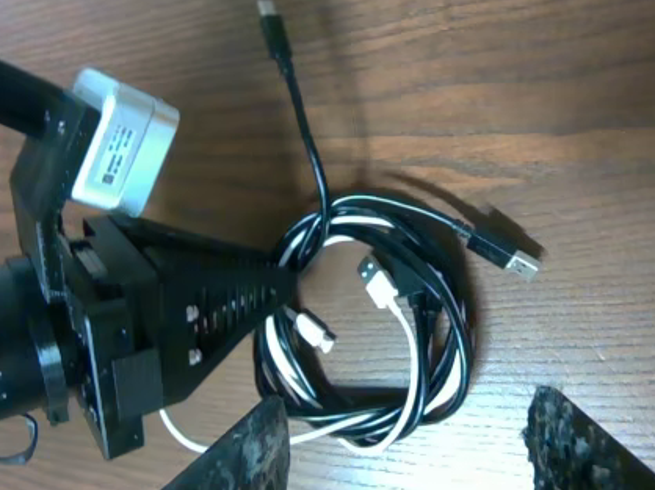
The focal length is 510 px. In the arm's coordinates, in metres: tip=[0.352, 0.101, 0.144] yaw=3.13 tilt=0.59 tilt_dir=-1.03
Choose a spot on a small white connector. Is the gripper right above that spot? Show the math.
Small white connector: at (381, 288)
Where the gripper would land: (506, 358)
Gap right in the picture ≈ -0.058 m
Gap up in the picture ≈ 0.032 m
Picture right, in the arm's axes = (cos(yaw), sin(yaw)) = (cos(3.13), sin(3.13)) = (-1.000, 0.012)
Picture up, in the arm's axes = (-sin(yaw), cos(yaw)) = (-0.012, -1.000)
Move = gap right · picture right + gap up · picture up = -0.058 · (-1.000, 0.012) + 0.032 · (-0.012, -1.000) = (0.058, -0.033) m
New position = tip + move = (0.352, 0.101) + (0.058, -0.033) = (0.410, 0.068) m
Length of the move = √(0.058² + (-0.033)²) = 0.067 m
Lined up (within 0.02 m)? 0.067 ≥ 0.02, so no
